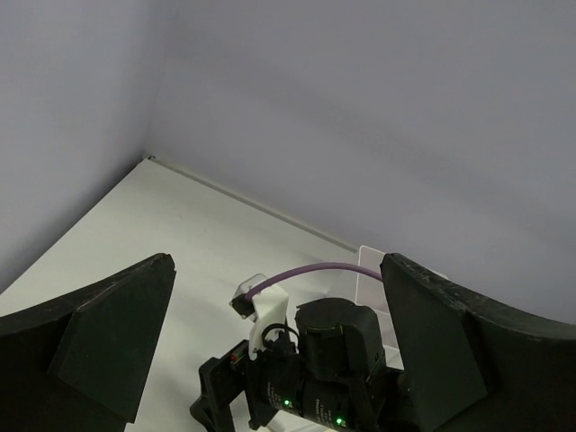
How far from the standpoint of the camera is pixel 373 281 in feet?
1.953

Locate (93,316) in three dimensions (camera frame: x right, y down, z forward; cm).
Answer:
(-5.1, 2.5, 9.1)

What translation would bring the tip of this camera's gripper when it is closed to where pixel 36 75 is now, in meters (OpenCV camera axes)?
(-0.250, -0.163, 0.201)

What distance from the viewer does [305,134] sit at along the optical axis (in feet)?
2.391

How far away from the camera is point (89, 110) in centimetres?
48.1

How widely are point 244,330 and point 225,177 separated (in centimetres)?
38.6

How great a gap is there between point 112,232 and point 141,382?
50.7cm

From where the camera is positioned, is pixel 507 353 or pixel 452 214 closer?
pixel 507 353

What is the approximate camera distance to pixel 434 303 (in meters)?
0.098

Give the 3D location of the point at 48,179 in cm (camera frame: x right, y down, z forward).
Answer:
(-31.9, -5.4, 45.8)

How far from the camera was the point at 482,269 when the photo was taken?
2.853 ft

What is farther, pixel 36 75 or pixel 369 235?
pixel 369 235

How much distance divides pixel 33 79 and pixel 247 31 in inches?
15.38

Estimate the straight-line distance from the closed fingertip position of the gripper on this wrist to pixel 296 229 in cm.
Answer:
64.8

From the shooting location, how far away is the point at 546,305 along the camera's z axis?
35.88 inches

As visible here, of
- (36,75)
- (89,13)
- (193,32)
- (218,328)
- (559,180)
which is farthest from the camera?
(559,180)

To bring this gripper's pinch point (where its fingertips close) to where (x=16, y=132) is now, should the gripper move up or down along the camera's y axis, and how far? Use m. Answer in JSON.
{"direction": "up", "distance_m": 0.107}

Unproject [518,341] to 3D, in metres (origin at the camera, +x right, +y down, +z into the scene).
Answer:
(0.040, 0.021, 0.061)

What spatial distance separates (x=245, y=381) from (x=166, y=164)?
0.576m

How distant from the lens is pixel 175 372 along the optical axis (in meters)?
0.446

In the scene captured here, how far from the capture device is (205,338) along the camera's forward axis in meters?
0.500

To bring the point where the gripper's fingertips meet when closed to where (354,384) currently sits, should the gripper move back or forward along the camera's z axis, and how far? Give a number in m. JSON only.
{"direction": "forward", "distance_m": 0.149}

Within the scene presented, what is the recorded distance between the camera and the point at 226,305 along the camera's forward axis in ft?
1.836

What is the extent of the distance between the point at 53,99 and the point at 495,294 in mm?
1008

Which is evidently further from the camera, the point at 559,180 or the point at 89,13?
the point at 559,180

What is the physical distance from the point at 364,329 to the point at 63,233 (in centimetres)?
51.4

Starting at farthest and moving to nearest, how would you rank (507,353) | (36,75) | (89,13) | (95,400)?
(89,13) → (36,75) → (95,400) → (507,353)
